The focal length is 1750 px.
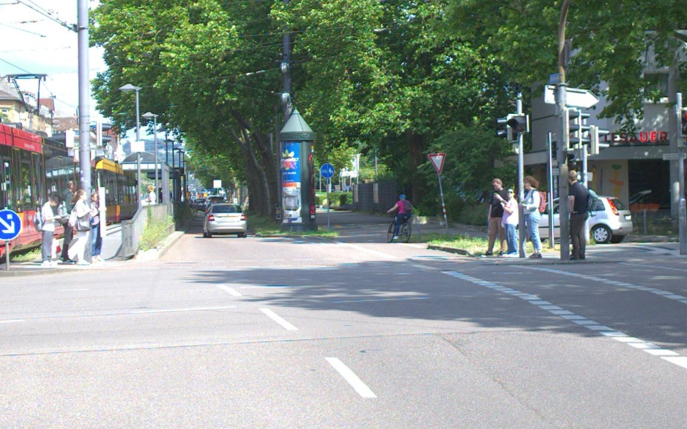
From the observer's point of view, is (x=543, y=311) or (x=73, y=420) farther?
(x=543, y=311)

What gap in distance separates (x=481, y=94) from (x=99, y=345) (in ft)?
196

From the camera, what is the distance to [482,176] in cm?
6858

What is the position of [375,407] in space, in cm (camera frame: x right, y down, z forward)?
(24, 144, 1319)

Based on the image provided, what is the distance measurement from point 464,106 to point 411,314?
190 ft

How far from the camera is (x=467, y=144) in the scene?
2749 inches

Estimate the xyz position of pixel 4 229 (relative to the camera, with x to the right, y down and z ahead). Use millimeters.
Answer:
(-6517, 286, 33530)

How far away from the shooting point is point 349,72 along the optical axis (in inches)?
3012

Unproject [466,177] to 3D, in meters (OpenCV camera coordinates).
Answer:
(4.89, -1.45, 69.34)

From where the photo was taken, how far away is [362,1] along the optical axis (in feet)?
241

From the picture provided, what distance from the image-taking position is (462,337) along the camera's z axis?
61.6ft

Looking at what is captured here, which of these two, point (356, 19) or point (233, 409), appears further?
point (356, 19)

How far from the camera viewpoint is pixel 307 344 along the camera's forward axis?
59.3ft

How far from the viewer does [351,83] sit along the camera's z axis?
3077 inches

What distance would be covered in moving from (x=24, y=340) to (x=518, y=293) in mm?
8952

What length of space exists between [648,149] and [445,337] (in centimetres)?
5185

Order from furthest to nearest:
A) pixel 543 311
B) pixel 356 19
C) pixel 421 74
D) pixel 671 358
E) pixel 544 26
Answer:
pixel 421 74 → pixel 356 19 → pixel 544 26 → pixel 543 311 → pixel 671 358

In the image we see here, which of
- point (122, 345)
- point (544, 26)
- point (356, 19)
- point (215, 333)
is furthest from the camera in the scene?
point (356, 19)

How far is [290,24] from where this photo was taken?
77.1 m

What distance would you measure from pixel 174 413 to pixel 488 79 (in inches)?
2545

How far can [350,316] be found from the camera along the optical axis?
21.4m

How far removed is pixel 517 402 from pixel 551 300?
409 inches
